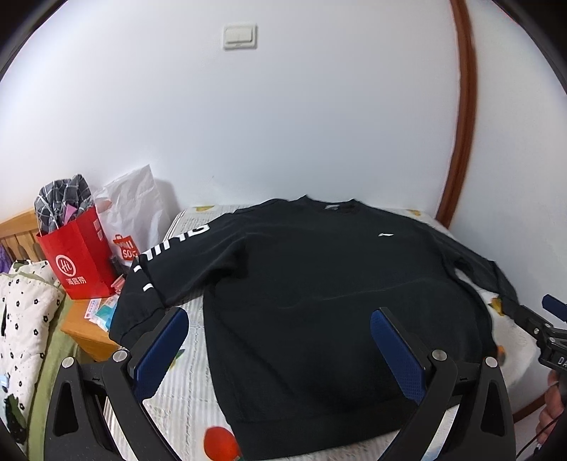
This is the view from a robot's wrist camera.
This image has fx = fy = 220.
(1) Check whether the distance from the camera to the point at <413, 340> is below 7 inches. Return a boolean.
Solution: True
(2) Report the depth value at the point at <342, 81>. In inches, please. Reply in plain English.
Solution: It's about 18.6 inches away.
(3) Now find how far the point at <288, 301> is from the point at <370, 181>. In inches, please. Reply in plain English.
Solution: Approximately 20.5 inches.
